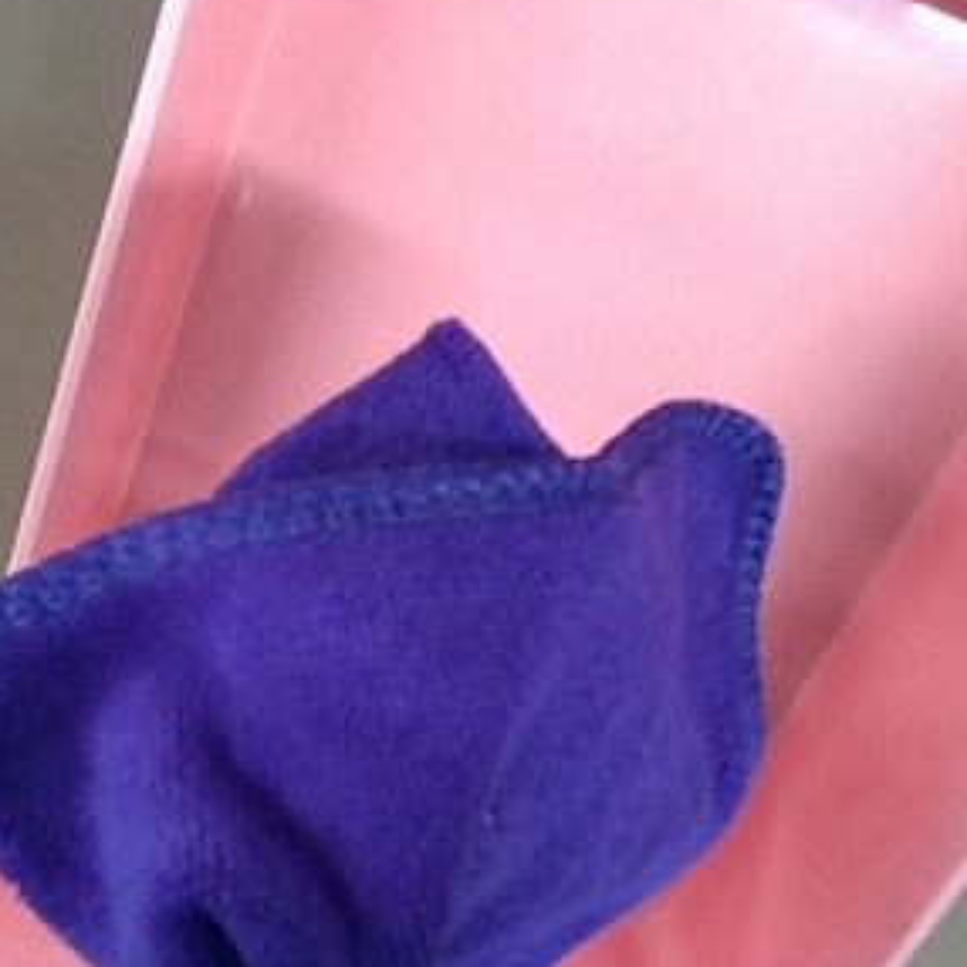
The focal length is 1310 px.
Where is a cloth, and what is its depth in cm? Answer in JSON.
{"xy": [329, 745], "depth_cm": 13.9}
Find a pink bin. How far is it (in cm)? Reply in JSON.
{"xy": [569, 45], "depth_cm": 32.3}
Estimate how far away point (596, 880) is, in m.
0.162
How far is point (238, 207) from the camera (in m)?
0.344
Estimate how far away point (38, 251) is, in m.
0.355
